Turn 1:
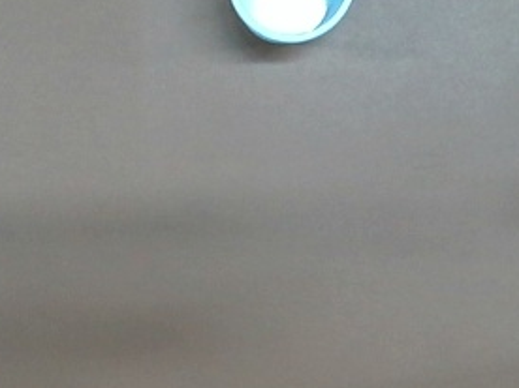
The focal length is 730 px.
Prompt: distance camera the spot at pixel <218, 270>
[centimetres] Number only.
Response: 64.9

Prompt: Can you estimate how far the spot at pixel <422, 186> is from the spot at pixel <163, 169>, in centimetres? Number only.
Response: 22.5

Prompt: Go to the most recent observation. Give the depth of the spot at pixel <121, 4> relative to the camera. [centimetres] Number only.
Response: 62.1

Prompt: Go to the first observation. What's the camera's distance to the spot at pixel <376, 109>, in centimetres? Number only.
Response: 63.0

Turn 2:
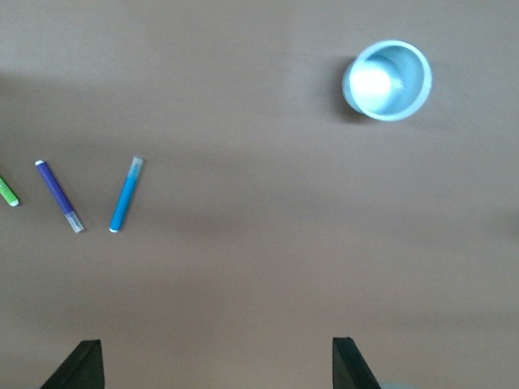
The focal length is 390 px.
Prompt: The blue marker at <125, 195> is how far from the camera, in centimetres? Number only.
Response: 61.3

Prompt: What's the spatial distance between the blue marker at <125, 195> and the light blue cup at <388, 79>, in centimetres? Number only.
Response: 42.7

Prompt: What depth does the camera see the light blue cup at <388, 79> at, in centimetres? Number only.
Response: 54.4

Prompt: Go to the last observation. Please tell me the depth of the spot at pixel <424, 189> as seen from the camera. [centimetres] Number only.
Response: 57.3

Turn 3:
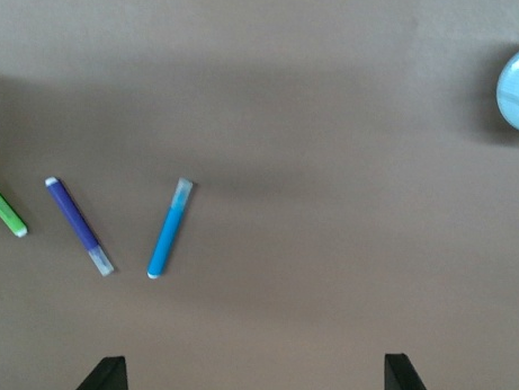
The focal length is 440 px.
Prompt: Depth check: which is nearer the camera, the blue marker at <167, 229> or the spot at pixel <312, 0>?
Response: spot at pixel <312, 0>

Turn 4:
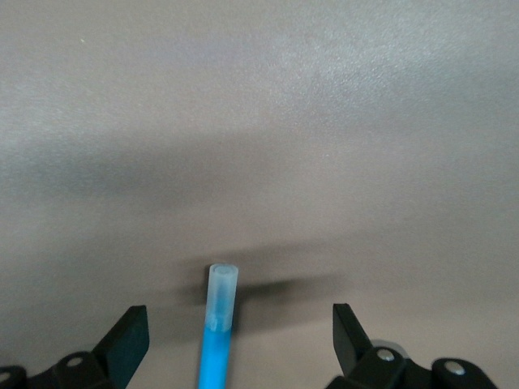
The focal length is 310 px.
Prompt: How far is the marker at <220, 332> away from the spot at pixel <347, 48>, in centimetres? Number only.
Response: 16.1

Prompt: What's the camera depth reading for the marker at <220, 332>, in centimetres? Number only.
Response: 17.2

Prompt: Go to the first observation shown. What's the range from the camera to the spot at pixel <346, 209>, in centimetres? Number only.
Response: 64.0

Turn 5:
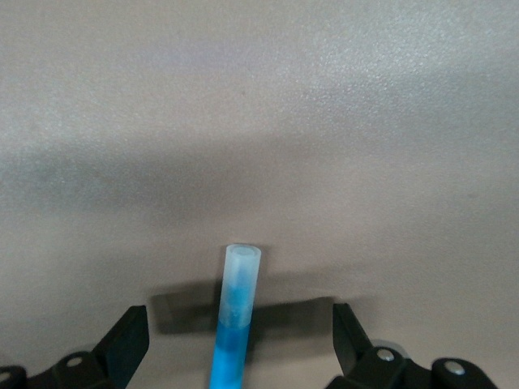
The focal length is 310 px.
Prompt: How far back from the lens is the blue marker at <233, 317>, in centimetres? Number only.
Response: 13.9

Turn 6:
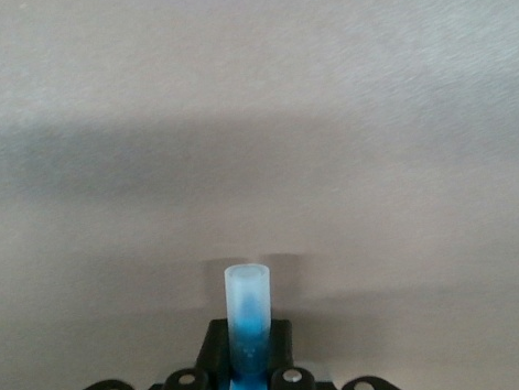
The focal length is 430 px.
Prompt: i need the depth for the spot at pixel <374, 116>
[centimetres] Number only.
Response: 14.9

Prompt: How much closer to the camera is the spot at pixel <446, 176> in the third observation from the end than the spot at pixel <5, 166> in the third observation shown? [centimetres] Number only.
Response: 38.1

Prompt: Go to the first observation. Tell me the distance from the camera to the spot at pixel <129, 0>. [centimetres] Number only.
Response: 62.0

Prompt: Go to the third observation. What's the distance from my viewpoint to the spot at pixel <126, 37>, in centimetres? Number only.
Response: 46.0

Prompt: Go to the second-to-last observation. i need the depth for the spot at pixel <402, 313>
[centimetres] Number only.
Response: 15.0

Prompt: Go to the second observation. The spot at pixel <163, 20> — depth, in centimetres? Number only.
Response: 56.3

